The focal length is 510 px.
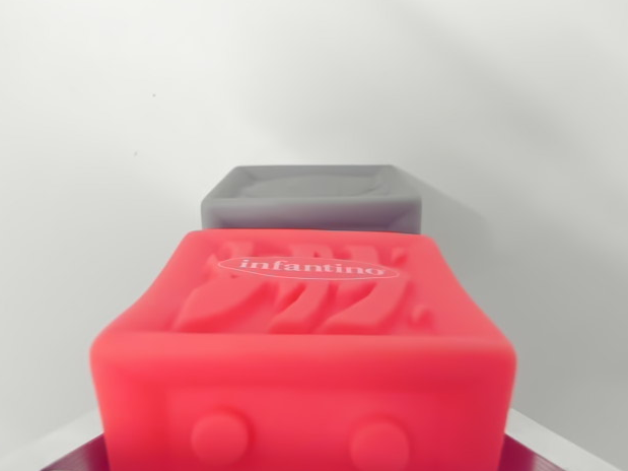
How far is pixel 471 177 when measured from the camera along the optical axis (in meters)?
0.176

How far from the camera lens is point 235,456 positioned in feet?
0.234

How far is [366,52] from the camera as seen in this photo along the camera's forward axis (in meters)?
0.165

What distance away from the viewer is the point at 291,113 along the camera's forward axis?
6.69 inches

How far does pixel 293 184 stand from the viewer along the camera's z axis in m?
0.151

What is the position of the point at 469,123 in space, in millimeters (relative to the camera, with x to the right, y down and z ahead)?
(52, -37, 171)

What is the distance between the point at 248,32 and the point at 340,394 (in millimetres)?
129

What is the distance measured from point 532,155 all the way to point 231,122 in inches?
3.99

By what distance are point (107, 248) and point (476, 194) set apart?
13.0 cm

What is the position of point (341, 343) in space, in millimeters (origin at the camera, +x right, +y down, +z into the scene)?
(4, 15, 69)

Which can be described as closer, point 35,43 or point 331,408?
point 331,408

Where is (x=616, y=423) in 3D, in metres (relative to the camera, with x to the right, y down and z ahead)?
(0.120, 0.075, 0.204)

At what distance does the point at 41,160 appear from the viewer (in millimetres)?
174

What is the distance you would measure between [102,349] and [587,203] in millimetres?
167

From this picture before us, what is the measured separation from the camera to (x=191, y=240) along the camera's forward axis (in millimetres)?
100

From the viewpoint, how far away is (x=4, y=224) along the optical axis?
0.180 m

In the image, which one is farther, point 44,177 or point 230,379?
point 44,177

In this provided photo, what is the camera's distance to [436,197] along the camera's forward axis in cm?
17.8

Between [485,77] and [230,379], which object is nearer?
[230,379]

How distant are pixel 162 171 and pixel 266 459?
0.124 m
